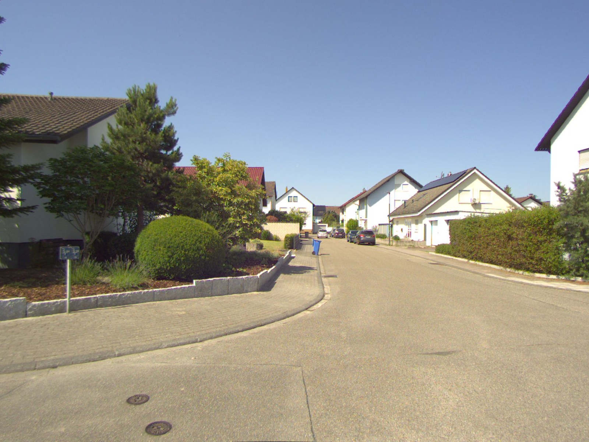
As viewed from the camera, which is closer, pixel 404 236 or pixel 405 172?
pixel 404 236

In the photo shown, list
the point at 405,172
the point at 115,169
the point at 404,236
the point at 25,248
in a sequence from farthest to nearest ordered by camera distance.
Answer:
the point at 405,172 > the point at 404,236 > the point at 25,248 > the point at 115,169

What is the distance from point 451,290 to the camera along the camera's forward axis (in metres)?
9.38

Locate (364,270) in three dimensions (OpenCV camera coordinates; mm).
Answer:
(2512, 1748, 13319)

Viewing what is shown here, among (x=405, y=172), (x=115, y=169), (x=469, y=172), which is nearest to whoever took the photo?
(x=115, y=169)

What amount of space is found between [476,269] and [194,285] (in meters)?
11.7

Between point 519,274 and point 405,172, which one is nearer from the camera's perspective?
point 519,274

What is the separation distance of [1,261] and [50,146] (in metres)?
4.16

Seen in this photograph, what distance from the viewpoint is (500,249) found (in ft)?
48.7

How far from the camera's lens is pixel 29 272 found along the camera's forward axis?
8.23m

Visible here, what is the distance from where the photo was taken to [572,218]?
11739mm

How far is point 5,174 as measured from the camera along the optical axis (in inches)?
312

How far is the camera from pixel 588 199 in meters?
11.6

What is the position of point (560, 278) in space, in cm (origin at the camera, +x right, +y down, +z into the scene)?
(850, 176, 1207)

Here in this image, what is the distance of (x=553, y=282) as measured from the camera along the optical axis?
11.3m

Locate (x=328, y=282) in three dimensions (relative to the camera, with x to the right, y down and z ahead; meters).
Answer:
(0.97, 1.71, 10.54)

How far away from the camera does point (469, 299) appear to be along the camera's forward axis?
323 inches

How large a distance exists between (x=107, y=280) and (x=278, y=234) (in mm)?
28275

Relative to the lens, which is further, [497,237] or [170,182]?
[497,237]

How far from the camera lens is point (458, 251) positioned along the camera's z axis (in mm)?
19473

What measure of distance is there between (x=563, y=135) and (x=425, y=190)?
21.5 meters

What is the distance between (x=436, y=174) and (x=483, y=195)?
9413mm

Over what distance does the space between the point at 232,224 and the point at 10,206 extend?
662 centimetres
